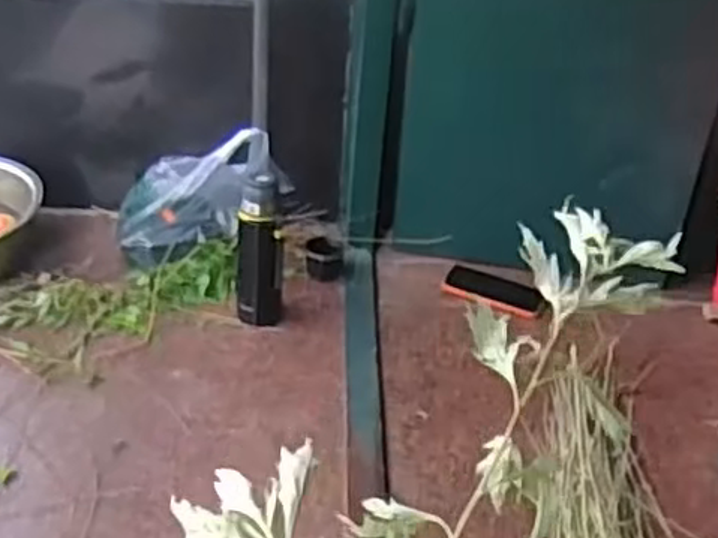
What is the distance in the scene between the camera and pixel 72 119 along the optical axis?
223.8 centimetres

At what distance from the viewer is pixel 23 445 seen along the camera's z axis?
51.43 inches

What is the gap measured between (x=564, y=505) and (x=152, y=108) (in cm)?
158.8

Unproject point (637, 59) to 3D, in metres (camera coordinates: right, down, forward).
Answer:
(0.415, -0.311, 1.505)

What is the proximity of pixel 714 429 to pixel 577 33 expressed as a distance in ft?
2.017

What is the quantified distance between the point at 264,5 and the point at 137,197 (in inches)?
15.67

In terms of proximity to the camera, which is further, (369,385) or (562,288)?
(369,385)

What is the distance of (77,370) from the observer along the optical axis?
1444 millimetres

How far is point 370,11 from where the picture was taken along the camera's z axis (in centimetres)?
155.7

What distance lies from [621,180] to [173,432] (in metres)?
0.805

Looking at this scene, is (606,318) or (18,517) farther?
(606,318)

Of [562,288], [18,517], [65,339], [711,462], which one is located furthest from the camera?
[65,339]

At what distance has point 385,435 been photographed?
4.384ft

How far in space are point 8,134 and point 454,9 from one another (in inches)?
40.78

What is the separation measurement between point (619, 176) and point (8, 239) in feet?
3.442

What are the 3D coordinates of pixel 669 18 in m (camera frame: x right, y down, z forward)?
(0.448, -0.360, 1.463)

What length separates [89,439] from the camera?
1303 mm

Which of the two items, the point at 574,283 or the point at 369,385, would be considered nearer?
the point at 574,283

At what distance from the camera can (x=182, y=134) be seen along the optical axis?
248.4cm

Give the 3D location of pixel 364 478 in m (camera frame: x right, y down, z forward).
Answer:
(0.007, 0.271, 1.253)

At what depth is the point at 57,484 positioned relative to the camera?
1.236 metres

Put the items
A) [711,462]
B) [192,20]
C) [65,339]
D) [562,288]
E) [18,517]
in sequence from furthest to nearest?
[192,20]
[65,339]
[711,462]
[18,517]
[562,288]

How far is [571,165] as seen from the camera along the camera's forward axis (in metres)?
1.613
